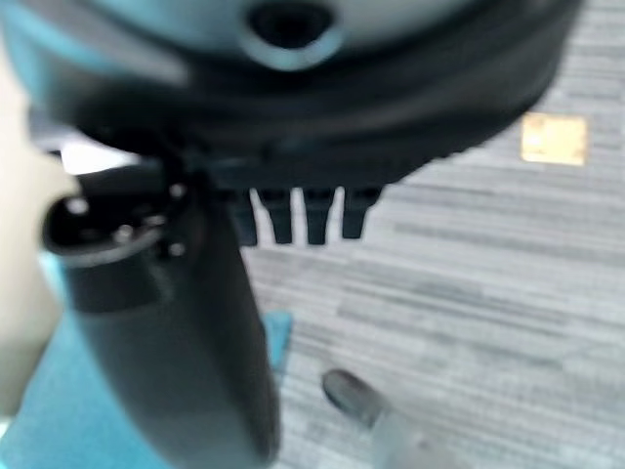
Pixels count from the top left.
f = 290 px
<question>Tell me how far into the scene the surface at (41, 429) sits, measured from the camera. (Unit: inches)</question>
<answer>15.4</answer>
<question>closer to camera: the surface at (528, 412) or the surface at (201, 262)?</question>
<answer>surface at (201, 262)</answer>
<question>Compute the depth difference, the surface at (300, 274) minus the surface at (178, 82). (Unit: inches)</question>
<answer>25.1</answer>
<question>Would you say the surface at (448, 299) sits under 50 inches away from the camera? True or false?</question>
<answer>True.</answer>
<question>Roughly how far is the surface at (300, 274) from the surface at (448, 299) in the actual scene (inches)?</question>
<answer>12.4</answer>
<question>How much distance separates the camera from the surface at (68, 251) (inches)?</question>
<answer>2.5</answer>
